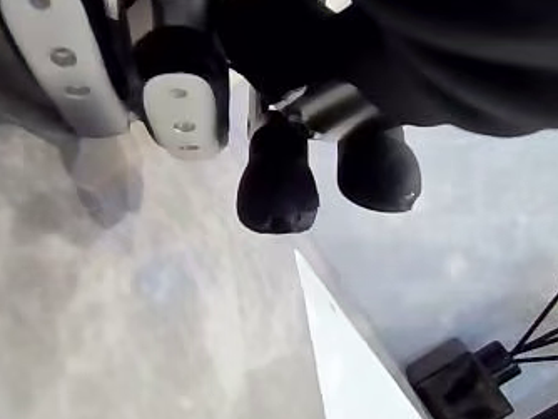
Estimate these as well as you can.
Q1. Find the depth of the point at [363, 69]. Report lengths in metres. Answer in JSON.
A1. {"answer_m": 0.073}

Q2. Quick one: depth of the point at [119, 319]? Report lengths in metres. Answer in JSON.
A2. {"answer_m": 0.067}

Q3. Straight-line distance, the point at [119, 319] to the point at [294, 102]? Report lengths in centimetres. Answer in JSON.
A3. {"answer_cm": 4.4}

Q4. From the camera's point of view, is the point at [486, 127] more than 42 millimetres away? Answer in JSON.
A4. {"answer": true}

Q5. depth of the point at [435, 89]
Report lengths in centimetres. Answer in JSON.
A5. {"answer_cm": 6.5}

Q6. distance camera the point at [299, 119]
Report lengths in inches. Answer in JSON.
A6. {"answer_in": 3.3}

